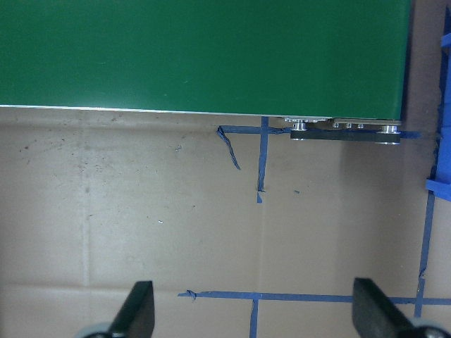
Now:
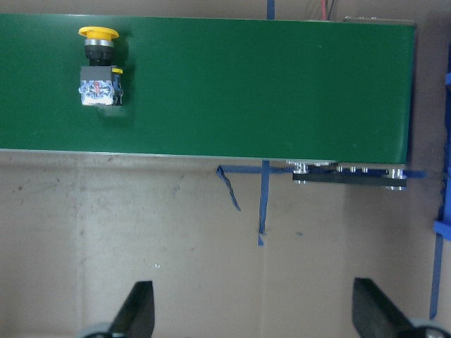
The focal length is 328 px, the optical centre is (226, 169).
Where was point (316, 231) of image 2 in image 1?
[312, 189]
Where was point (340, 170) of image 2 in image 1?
[336, 126]
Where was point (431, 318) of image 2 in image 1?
[421, 274]
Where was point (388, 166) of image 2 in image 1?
[384, 122]
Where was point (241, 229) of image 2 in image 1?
[240, 187]
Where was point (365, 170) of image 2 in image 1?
[360, 126]
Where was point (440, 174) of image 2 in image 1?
[434, 135]
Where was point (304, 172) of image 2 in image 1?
[302, 129]
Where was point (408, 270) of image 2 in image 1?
[400, 227]
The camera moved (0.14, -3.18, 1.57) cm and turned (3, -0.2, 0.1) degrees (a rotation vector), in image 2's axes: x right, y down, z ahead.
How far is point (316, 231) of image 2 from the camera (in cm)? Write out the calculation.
Same point in image 1: (312, 189)
Lens distortion: small
Corrected for the turn = (312, 189) rotated by (-3, 0.2, -0.1) degrees = (314, 206)
Disparity in y = 206 - 231 = -25 px
Pixels from centre = 206 - 169 = 37 px
Depth = (focal length * move down - pixels from centre * move ahead) / disparity = (328 * (-3.18) - 37 * 1.57) / (-25) = (-1043.04 - 58.09) / (-25) = -1101.13 / (-25) = 44.0 cm
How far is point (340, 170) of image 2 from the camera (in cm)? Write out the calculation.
Same point in image 1: (336, 126)
Lens distortion: small
Corrected for the turn = (336, 126) rotated by (-3, 0.2, -0.1) degrees = (337, 143)
Disparity in y = 143 - 170 = -27 px
Pixels from centre = 143 - 169 = -26 px
Depth = (focal length * move down - pixels from centre * move ahead) / disparity = (328 * (-3.18) - (-26) * 1.57) / (-27) = (-1043.04 - (-40.82)) / (-27) = -1002.22 / (-27) = 37.1 cm
